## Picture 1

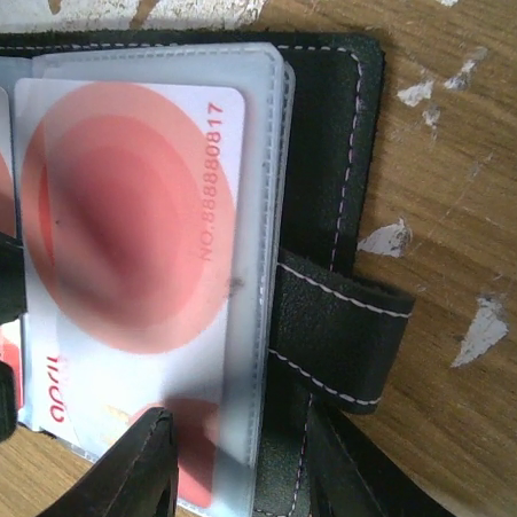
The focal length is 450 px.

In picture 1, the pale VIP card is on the left.
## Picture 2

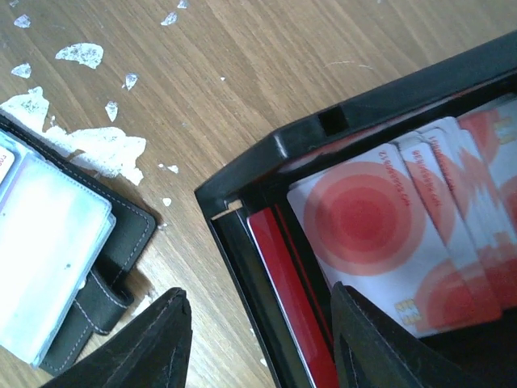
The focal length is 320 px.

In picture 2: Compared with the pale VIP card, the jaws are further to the left in the image.
